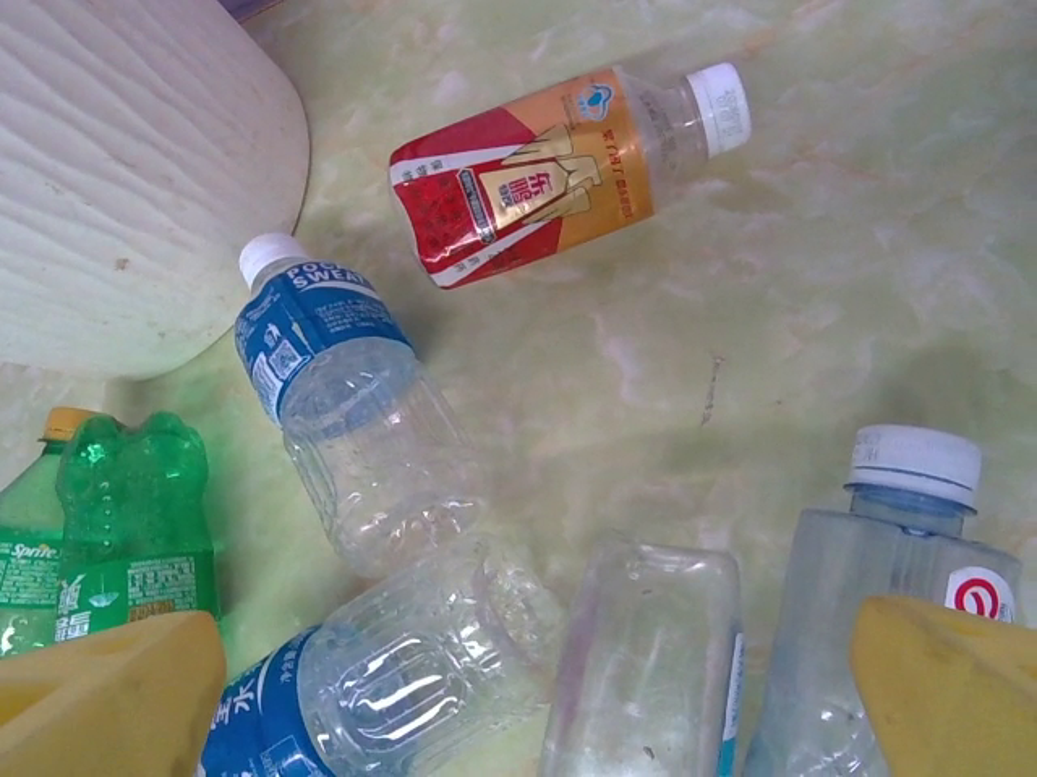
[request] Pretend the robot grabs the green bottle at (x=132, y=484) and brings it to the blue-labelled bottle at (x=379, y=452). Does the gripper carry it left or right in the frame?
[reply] right
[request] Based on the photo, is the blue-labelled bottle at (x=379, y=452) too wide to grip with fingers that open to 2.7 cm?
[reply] yes
